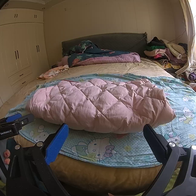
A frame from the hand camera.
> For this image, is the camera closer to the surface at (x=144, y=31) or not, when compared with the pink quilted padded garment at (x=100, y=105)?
No
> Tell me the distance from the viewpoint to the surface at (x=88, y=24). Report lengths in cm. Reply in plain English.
Looking through the camera, the surface at (x=88, y=24) is about 187.0 cm away.
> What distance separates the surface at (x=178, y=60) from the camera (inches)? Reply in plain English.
Measured from the camera, the surface at (x=178, y=60) is 44.5 in away.
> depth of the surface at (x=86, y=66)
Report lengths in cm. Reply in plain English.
Looking through the camera, the surface at (x=86, y=66) is about 132.8 cm away.
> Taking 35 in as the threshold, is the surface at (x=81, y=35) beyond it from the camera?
Yes
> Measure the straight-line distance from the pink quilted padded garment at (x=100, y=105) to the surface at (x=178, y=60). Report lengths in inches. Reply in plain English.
The distance of the pink quilted padded garment at (x=100, y=105) from the surface at (x=178, y=60) is about 74.3 in.
